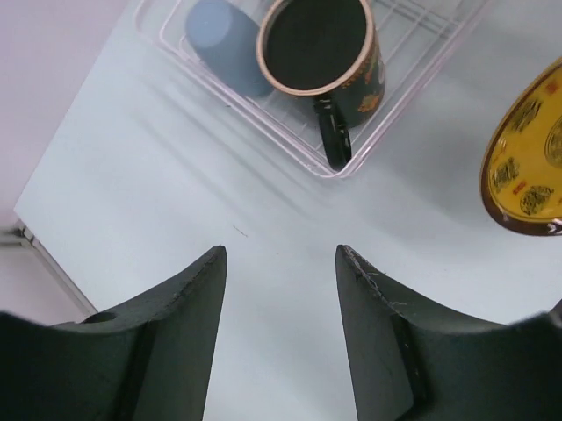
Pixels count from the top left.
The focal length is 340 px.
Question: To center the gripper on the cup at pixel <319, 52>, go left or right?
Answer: Going by the photo, right.

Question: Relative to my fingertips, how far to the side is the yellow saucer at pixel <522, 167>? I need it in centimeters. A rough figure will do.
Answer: My estimate is 16 centimeters to the right.

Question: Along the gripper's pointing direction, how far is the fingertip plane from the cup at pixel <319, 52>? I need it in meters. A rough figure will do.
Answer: Still 0.21 meters.

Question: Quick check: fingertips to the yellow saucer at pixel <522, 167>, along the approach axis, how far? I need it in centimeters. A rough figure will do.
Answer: Approx. 9 centimeters.

